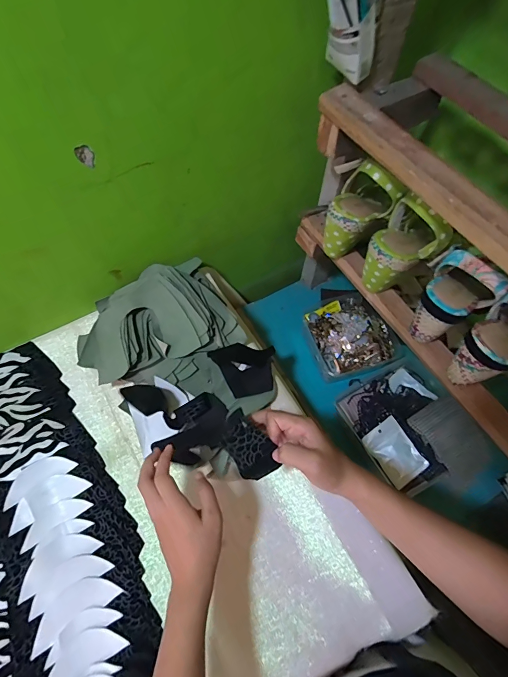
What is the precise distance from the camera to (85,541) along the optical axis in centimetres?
47.9

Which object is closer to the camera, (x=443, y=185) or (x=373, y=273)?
(x=443, y=185)

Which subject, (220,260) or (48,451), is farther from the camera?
(220,260)

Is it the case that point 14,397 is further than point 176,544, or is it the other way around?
point 14,397

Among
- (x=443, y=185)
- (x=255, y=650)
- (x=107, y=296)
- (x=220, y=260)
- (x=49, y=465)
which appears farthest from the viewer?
(x=220, y=260)

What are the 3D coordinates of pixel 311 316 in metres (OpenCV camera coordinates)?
(0.116, -0.044, 0.748)

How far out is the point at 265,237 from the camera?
2.493ft

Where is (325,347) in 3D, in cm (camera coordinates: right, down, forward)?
(13.8, 1.8, 71.1)

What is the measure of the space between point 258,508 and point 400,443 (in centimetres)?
26.7

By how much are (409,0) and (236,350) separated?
0.485 meters

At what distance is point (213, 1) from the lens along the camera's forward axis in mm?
431

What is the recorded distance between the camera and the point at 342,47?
42.5 centimetres

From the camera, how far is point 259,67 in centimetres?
49.2

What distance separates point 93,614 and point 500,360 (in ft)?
1.818

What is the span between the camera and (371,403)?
0.662m

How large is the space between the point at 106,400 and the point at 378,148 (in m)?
0.511

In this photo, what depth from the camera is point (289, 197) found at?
2.310 feet

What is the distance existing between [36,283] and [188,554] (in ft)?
1.398

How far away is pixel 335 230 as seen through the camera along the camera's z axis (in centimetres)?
52.1

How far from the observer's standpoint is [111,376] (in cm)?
55.2

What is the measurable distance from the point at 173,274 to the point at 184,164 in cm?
15.9

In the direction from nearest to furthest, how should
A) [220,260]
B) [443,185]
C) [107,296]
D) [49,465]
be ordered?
[443,185] → [49,465] → [107,296] → [220,260]

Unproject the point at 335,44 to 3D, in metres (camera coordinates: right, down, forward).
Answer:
(0.095, -0.341, 0.428)
